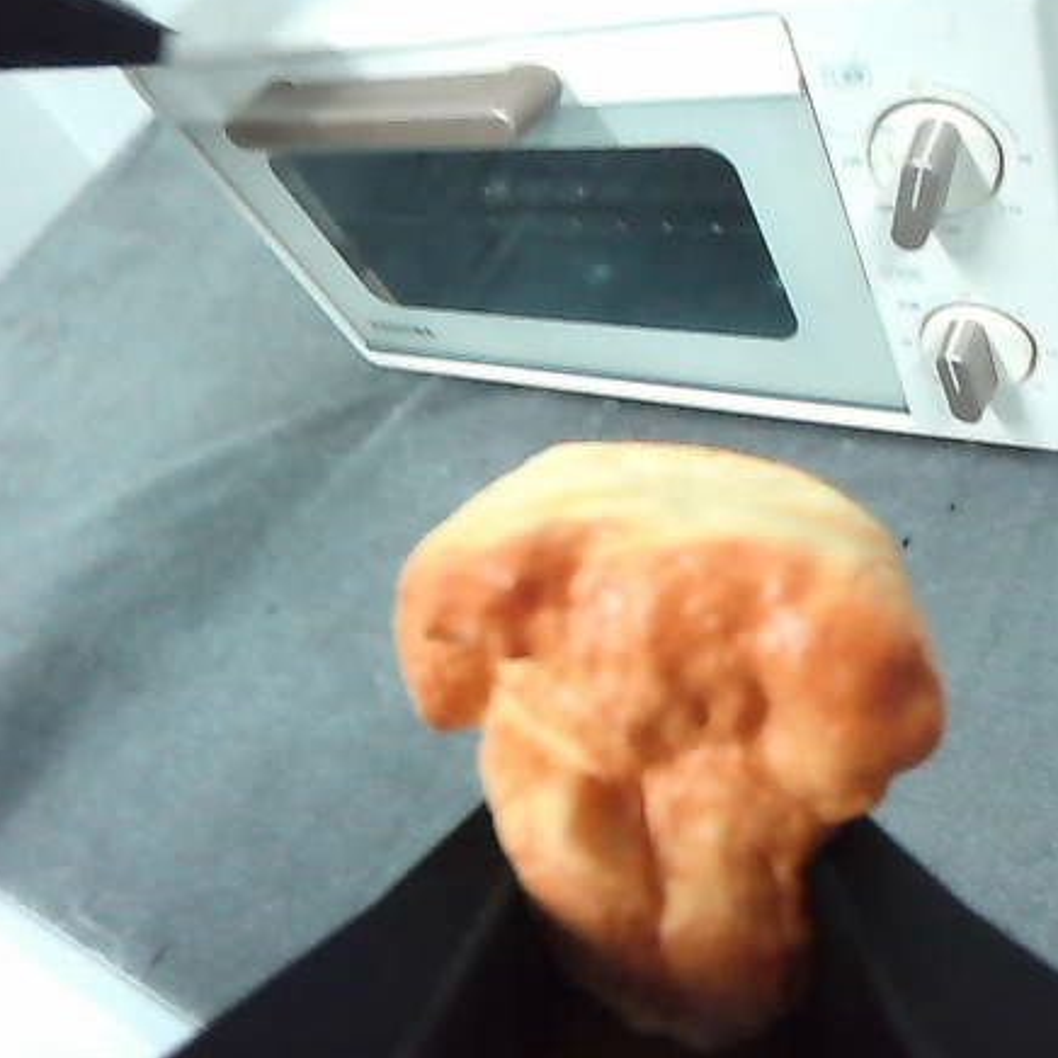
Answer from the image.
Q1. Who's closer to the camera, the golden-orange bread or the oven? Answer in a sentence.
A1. I'd say the golden-orange bread.

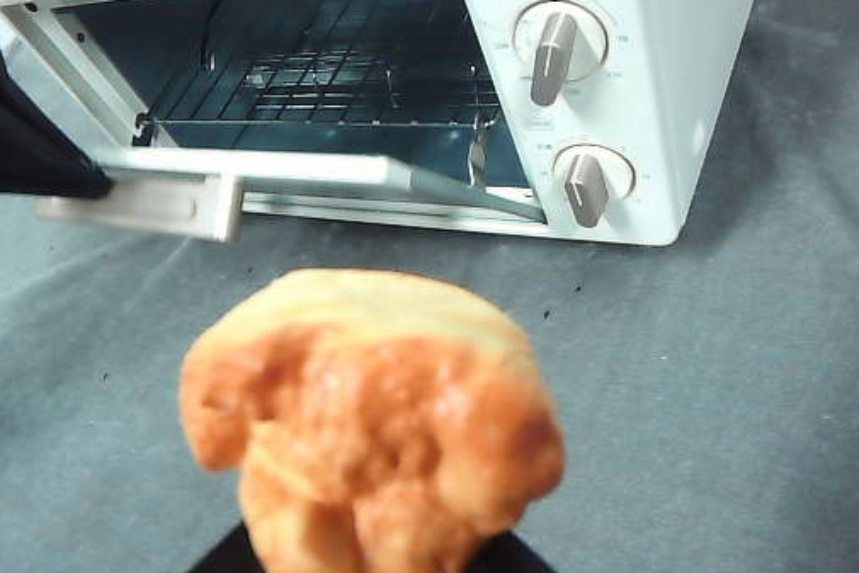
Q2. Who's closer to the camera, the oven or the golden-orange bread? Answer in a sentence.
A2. I'd say the golden-orange bread.

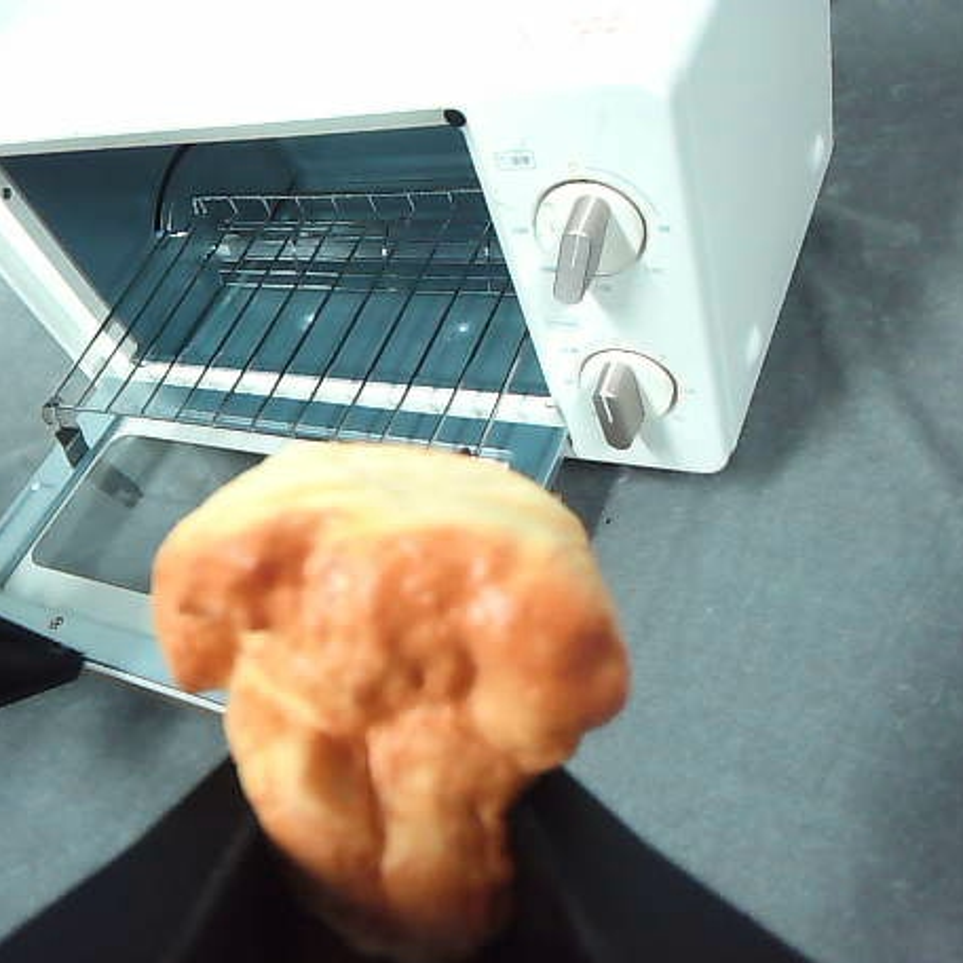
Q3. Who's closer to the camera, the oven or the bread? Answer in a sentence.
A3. I'd say the bread.

